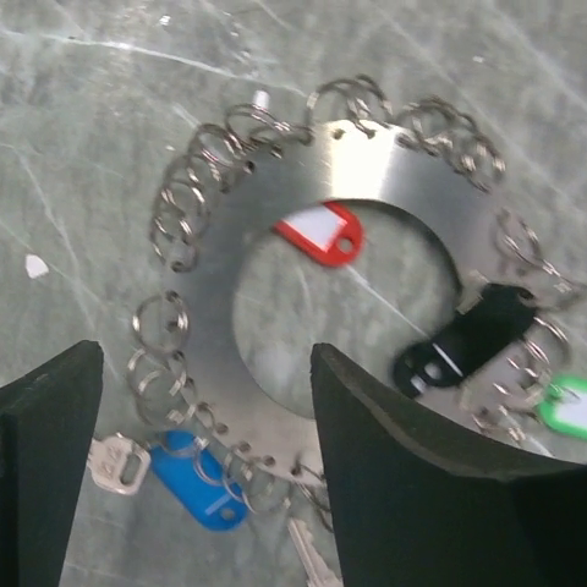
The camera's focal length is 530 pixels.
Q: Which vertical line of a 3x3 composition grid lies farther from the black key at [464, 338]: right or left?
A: Left.
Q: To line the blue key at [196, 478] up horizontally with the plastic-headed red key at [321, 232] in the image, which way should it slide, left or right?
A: Right.
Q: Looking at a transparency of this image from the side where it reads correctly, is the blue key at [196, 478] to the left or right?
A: Left.
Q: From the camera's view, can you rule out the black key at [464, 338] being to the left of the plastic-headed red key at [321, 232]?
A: Yes.
